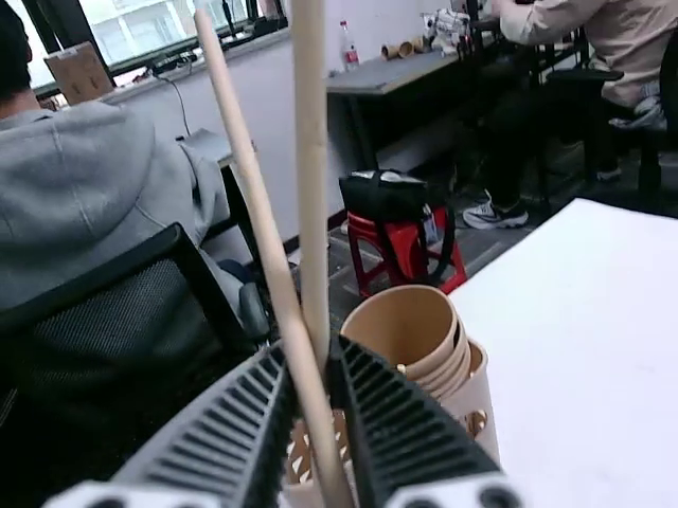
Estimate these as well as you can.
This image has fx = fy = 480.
Let me know the depth of the spot at pixel (232, 32). Answer in a sentence.
The image puts the spot at pixel (232, 32) at a depth of 6.9 feet.
whats closer to the camera the cups near (408, 339) or the grey hoodie near (96, 191)
Answer in a sentence.
In this photo, of the cups near (408, 339) and the grey hoodie near (96, 191), the one closer to the camera is the cups.
Is the spot at pixel (416, 158) nearer the camera than the spot at pixel (568, 17) is? True or false?
False.
How far does the spot at pixel (75, 430) lie from the point of view of this shot? Answer in a sentence.
In this image, the depth of the spot at pixel (75, 430) is roughly 2.4 feet.
Which one's further back, the spot at pixel (658, 113) or the spot at pixel (278, 207)? Answer in a sentence.
As for the spot at pixel (658, 113) and the spot at pixel (278, 207), the farther away is the spot at pixel (278, 207).
Kindly provide the distance between the cups near (408, 339) and the spot at pixel (18, 166). Answer in a sentence.
The segment joining the cups near (408, 339) and the spot at pixel (18, 166) has a length of 2.0 feet.
how far away is the spot at pixel (18, 166) from the camera in this shot
Answer in a sentence.
The estimated depth of the spot at pixel (18, 166) from the camera is 2.1 feet.
Please determine how far apart the grey hoodie near (96, 191) and the spot at pixel (416, 158) are. Answer in a sentence.
In the real scene, the grey hoodie near (96, 191) and the spot at pixel (416, 158) are separated by 6.9 feet, point to point.
